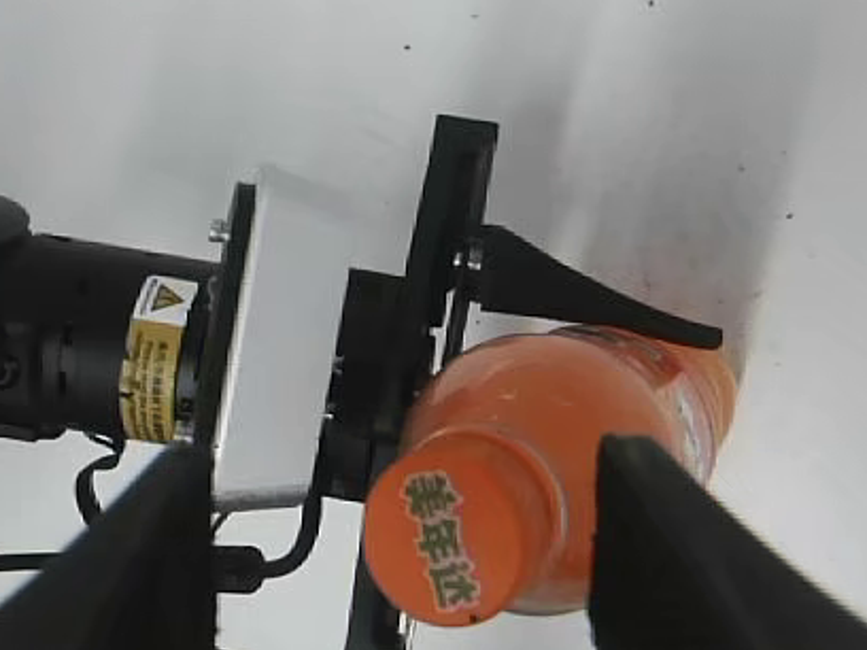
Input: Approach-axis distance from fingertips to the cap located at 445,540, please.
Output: 33 mm
